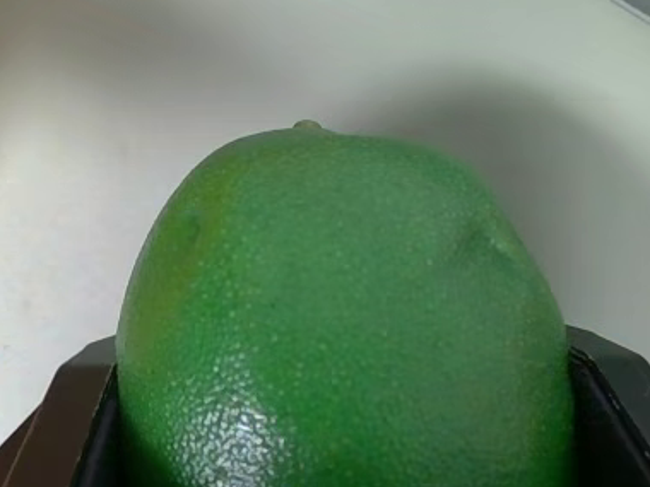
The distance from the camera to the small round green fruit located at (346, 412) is 62 mm.
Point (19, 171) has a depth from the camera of 118 mm.
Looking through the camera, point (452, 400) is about 64 mm away.
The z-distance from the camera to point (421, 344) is 64 mm.
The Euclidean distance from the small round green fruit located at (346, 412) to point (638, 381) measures 33 mm.
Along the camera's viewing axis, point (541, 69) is 110 mm out.
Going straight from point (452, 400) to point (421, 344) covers 6 mm.
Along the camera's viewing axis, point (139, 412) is 67 mm out.
